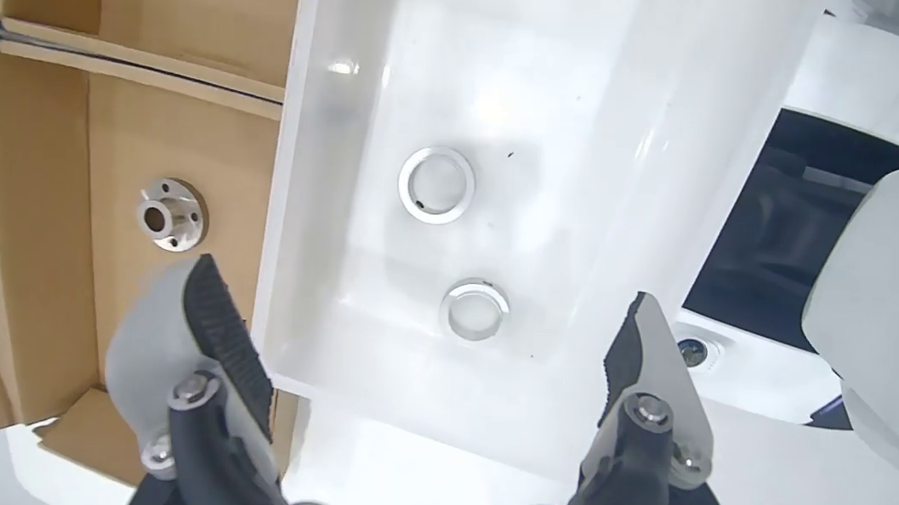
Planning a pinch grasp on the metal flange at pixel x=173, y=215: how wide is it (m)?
0.057 meters
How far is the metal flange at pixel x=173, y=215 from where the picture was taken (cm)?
29.4 centimeters
